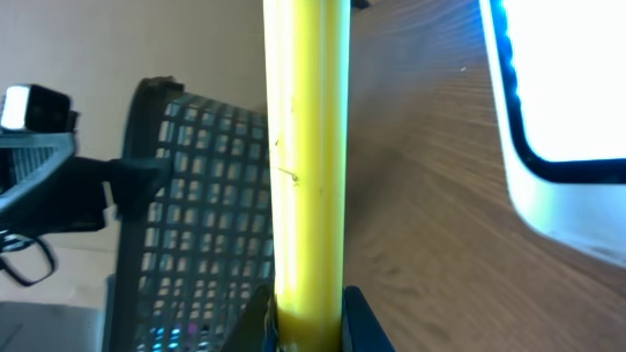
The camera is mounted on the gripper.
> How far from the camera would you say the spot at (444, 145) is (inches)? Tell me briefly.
Seen from the camera, the spot at (444, 145) lies at a depth of 10.7 inches.
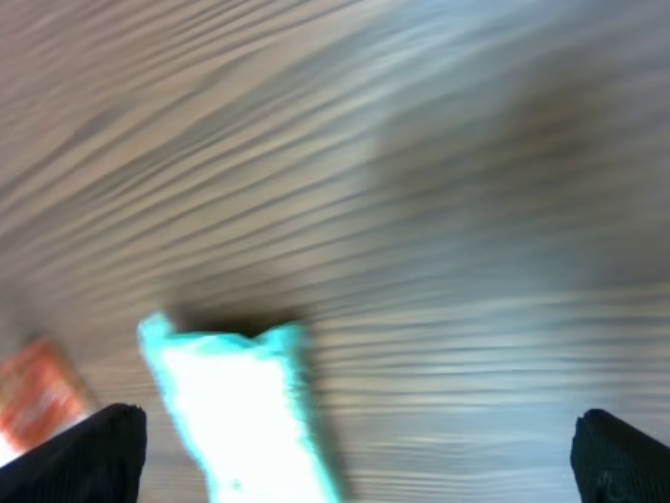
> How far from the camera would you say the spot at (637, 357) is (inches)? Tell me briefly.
Seen from the camera, the spot at (637, 357) lies at a depth of 7.3 inches.
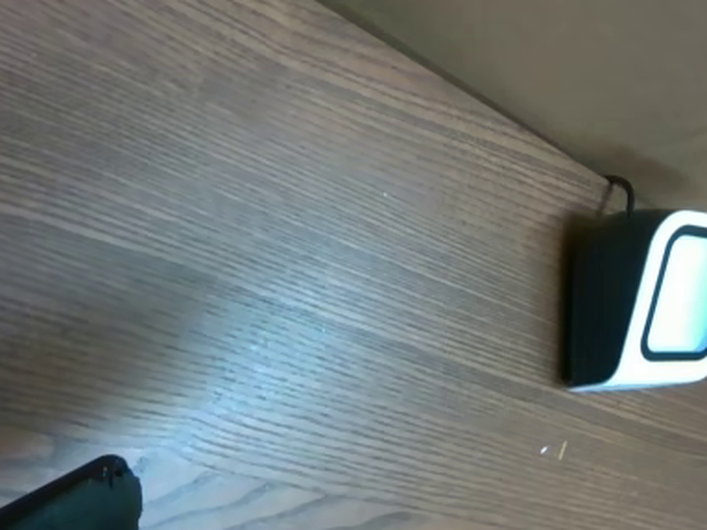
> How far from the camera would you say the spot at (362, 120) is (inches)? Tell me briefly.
Seen from the camera, the spot at (362, 120) lies at a depth of 14.1 inches.
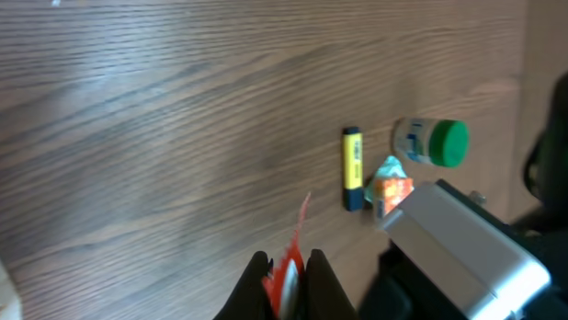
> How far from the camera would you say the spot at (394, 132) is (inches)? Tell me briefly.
Seen from the camera, the spot at (394, 132) lies at a depth of 17.9 inches.
